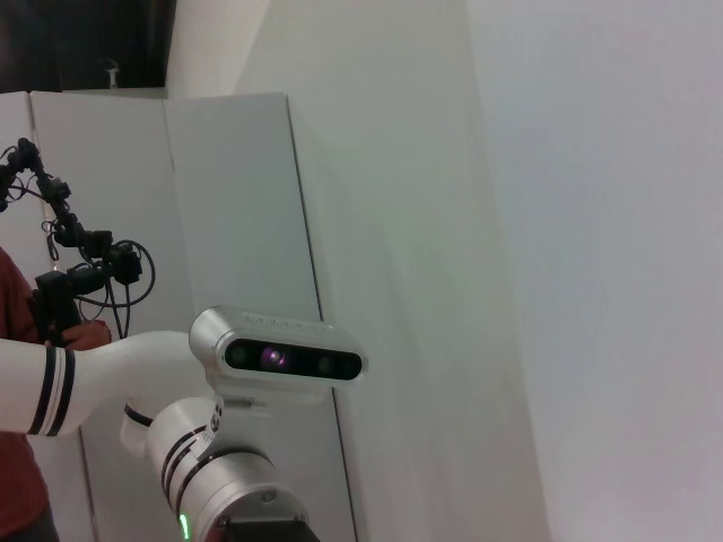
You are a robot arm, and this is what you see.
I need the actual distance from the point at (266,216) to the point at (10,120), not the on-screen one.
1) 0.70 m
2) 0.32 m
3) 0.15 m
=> 1) 0.70 m
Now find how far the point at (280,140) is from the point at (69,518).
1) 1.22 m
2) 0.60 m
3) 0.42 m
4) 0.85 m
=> 1) 1.22 m
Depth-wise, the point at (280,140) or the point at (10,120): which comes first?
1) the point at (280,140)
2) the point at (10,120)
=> 2) the point at (10,120)
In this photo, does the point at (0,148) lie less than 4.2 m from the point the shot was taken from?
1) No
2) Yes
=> 2) Yes
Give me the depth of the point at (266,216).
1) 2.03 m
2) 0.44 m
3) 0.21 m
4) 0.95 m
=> 1) 2.03 m
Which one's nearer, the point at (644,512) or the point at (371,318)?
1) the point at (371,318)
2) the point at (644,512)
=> 2) the point at (644,512)
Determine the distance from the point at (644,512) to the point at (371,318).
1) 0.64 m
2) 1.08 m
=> 2) 1.08 m
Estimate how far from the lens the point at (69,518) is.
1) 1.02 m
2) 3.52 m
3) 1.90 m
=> 3) 1.90 m
